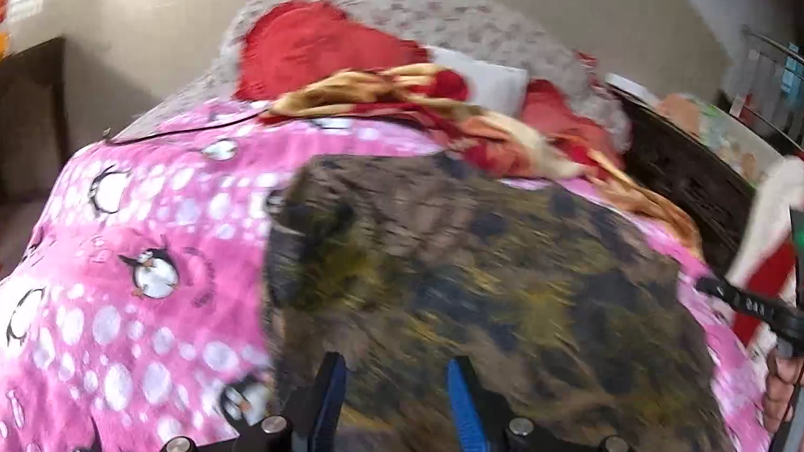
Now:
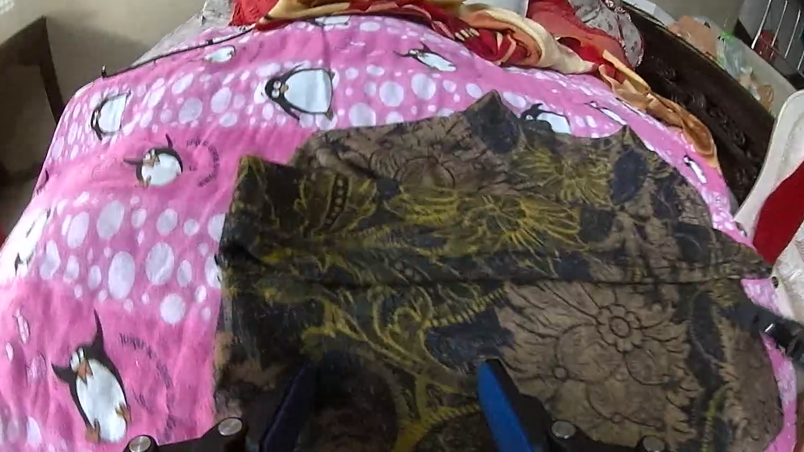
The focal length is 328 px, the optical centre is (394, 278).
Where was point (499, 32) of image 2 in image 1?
[492, 141]
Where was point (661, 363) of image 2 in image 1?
out of view
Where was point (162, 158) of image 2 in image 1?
[158, 264]
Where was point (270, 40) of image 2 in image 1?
[271, 140]
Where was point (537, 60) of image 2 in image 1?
[527, 169]
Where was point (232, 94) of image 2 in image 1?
[231, 202]
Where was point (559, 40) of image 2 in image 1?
[550, 142]
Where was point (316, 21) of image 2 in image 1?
[317, 122]
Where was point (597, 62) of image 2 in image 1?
[586, 163]
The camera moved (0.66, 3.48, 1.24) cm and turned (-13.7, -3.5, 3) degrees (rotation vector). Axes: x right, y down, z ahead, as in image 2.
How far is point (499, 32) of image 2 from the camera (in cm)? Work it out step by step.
Match in image 1: (492, 141)
Lens distortion: too large to triangulate
Depth by eye ≈ 27.5 cm
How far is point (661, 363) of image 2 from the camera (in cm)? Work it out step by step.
Match in image 1: out of view, so can't triangulate
Depth by eye ≈ 13.9 cm
